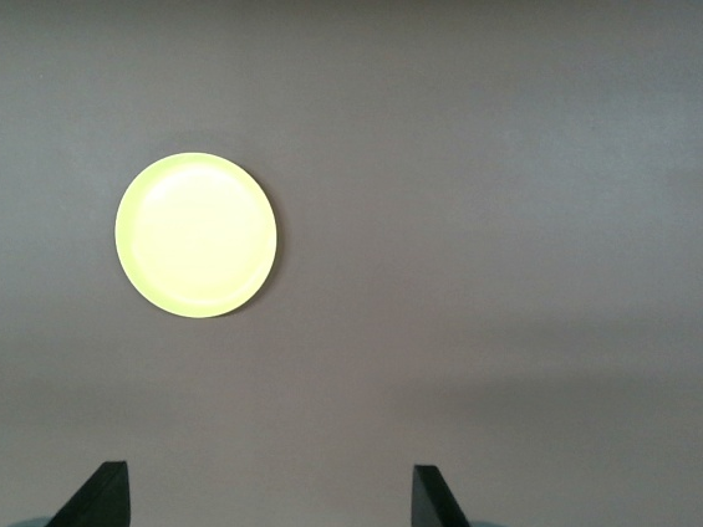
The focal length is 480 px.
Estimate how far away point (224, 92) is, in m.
0.538
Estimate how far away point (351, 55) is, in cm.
52.4
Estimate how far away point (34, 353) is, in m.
0.594
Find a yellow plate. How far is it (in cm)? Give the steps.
Position in the image: (195, 230)
Edge pixels: (195, 153), (195, 317)
Apparent size = 317 - 153 = 164 px
Actual size ~ 18.6 cm
Distance from the camera = focal length * actual size / apparent size = 480 * 18.6 / 164 = 54.4 cm
